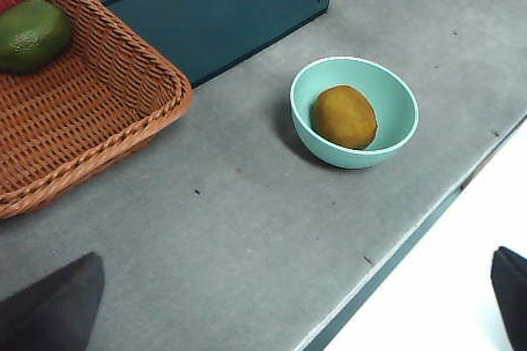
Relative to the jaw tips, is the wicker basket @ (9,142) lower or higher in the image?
higher
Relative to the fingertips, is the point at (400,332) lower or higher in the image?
lower
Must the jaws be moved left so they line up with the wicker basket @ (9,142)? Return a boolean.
true
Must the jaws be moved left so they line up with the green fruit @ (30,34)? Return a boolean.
true
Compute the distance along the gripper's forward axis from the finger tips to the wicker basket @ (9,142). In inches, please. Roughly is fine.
12 inches
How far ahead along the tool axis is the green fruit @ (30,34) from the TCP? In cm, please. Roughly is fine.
36 centimeters
